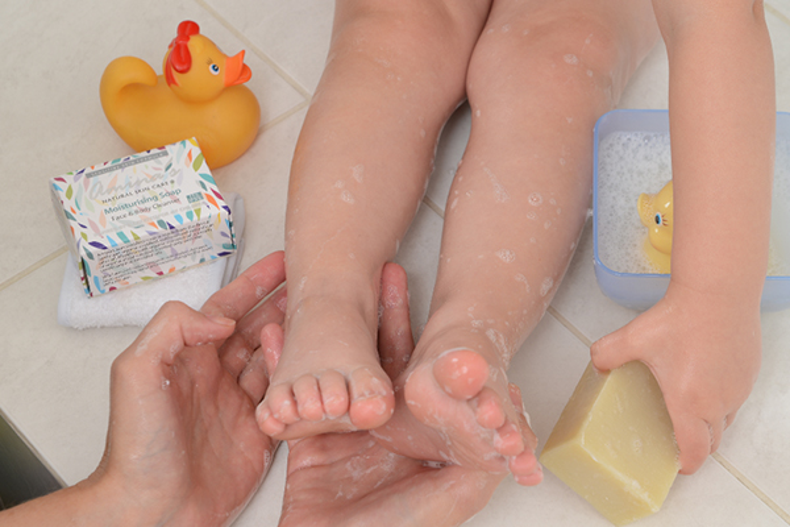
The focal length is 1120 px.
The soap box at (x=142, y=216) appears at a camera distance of 0.544m.
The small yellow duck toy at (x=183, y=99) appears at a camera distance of 0.580m.
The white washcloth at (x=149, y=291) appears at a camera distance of 0.563m.
